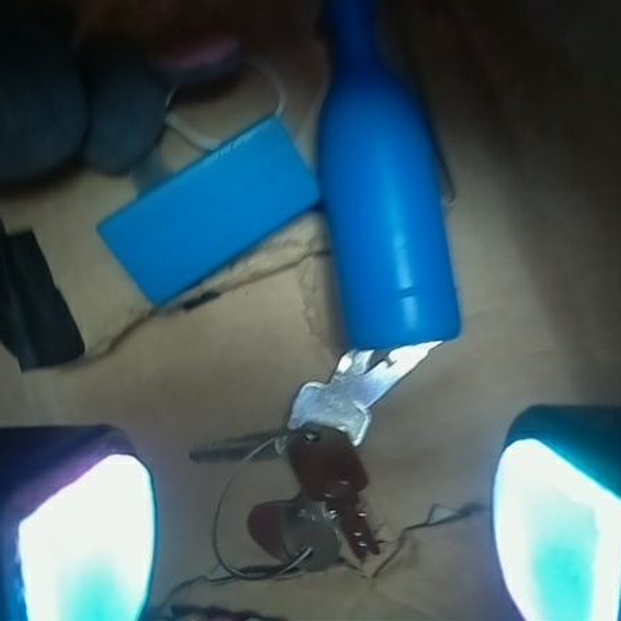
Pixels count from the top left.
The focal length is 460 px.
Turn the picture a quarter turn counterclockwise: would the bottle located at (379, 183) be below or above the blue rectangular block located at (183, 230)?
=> Above
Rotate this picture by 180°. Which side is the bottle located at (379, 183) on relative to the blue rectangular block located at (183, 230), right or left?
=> Left
